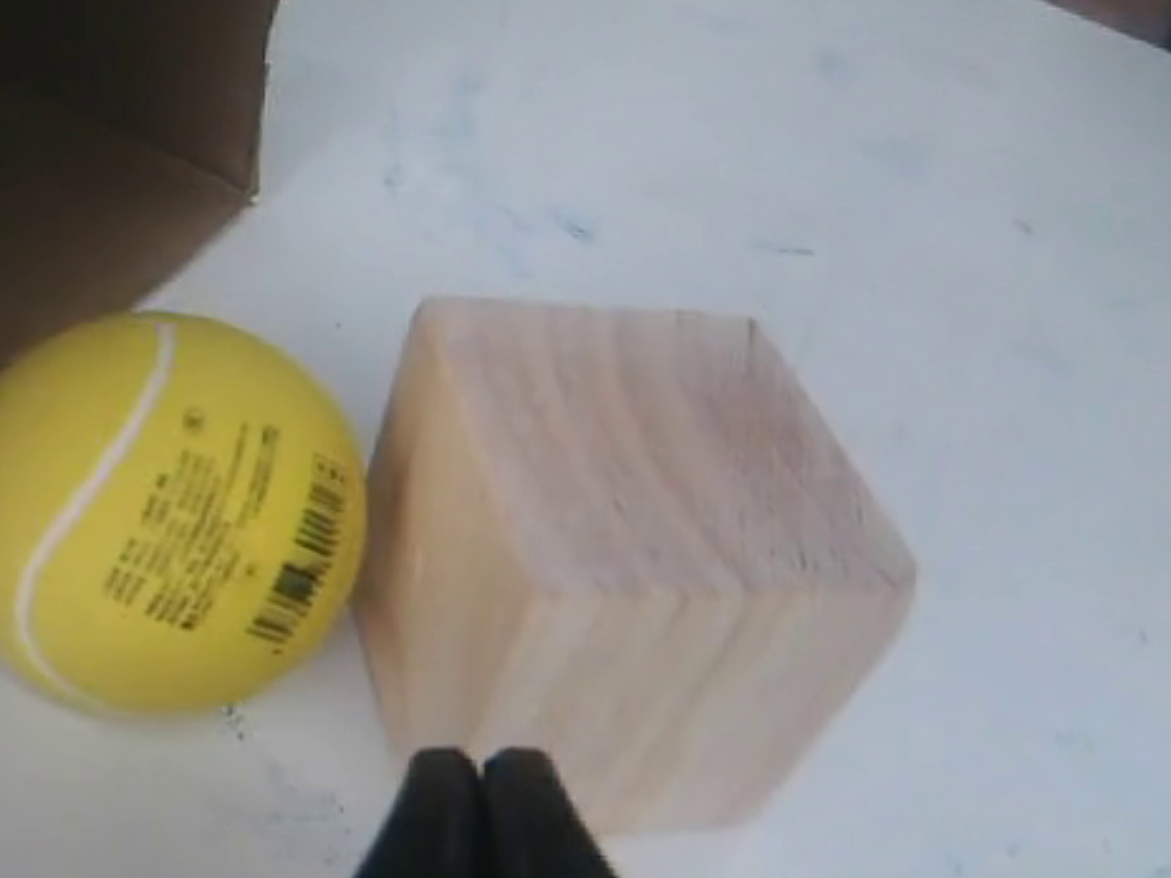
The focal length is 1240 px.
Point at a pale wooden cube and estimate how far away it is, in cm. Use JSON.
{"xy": [634, 571], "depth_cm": 15.5}
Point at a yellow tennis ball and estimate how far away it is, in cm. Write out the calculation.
Position in the image: (152, 488)
Edges: (153, 314), (153, 710)
Size in pixels = 710 − 314 = 396 px
Actual size ≈ 5.6 cm
Depth = focal length × actual size / size in pixels = 1240 × 5.6 / 396 = 17.5 cm
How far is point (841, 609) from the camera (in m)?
0.165
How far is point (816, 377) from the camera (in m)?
0.316
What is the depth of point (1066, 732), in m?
0.241
